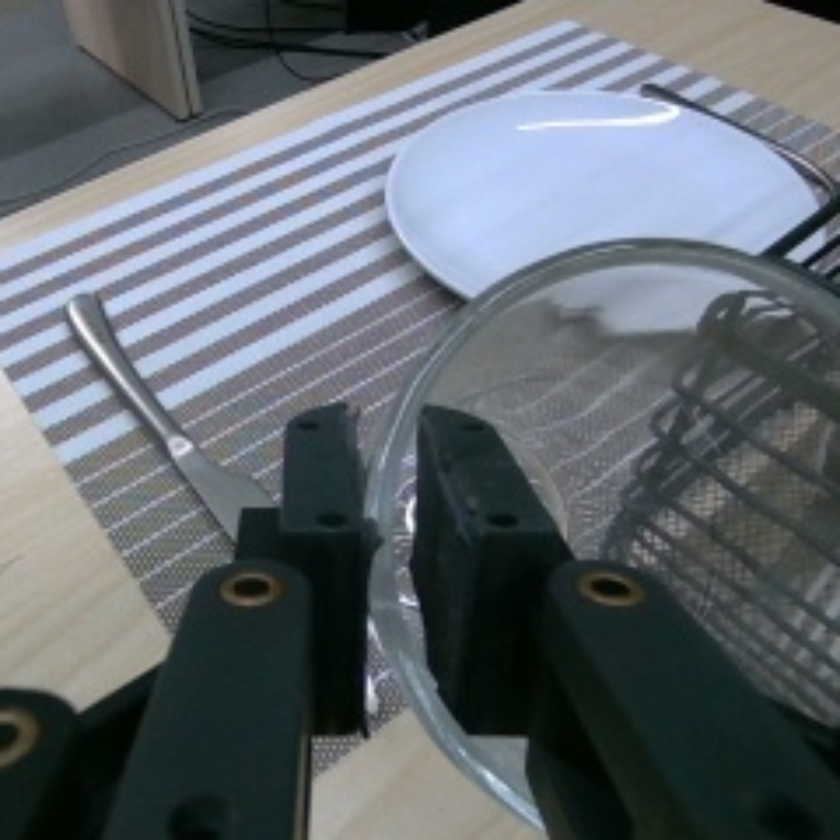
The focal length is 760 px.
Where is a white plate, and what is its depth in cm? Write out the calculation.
Position in the image: (544, 173)
Opposite edges: (391, 212), (771, 151)
Apparent size = √((771 - 391)² + (212 - 151)²) = 385 px
True size ≈ 20.1 cm
Depth = focal length · true size / apparent size = 760 · 20.1 / 385 = 39.7 cm
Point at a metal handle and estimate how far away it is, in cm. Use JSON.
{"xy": [85, 306], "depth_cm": 34.7}
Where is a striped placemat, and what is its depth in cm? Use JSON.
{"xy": [278, 306], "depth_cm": 34.9}
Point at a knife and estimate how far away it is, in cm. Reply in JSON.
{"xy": [229, 491], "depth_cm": 28.0}
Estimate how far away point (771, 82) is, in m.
0.462
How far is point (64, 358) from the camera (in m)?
0.333
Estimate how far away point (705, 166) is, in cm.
39.5
